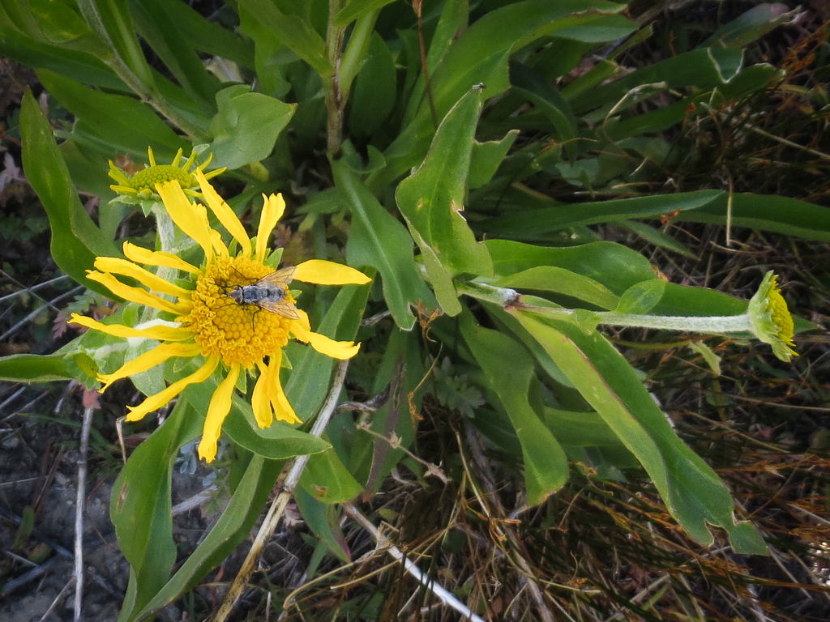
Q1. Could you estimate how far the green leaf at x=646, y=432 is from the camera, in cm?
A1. 15.3 cm

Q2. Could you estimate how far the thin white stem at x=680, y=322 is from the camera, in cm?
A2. 13.6 cm

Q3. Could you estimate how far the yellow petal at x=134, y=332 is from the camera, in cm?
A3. 13.3 cm

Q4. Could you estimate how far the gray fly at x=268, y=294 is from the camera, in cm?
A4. 15.0 cm

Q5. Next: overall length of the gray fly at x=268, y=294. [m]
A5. 0.013 m

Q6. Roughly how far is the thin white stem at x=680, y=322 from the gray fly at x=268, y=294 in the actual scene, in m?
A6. 0.085 m

